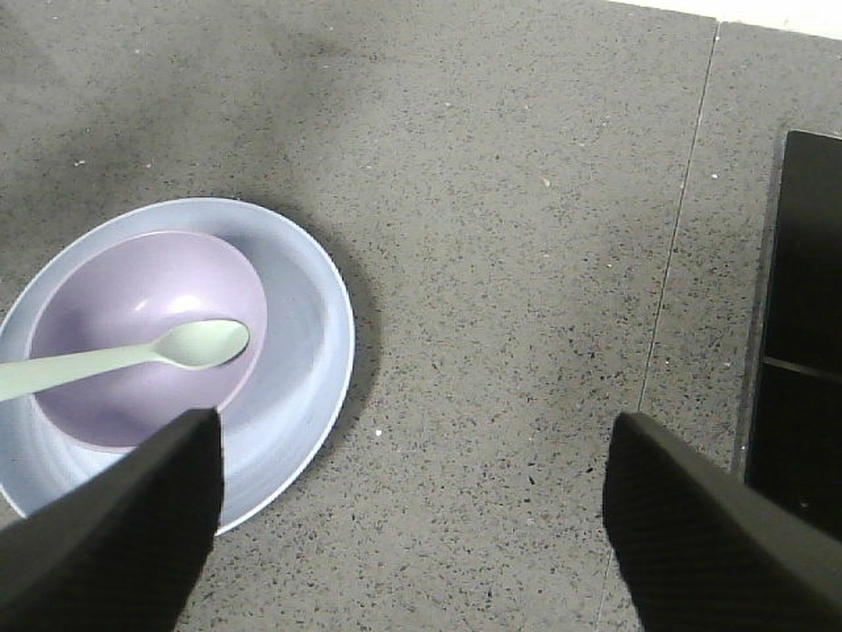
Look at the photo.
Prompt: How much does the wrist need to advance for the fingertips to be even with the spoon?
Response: 26.8 centimetres

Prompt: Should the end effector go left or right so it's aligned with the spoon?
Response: left

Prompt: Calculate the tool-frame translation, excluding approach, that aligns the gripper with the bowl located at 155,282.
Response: left 17.0 centimetres / down 7.4 centimetres

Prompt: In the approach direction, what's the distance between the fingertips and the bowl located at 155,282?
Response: 30.1 centimetres

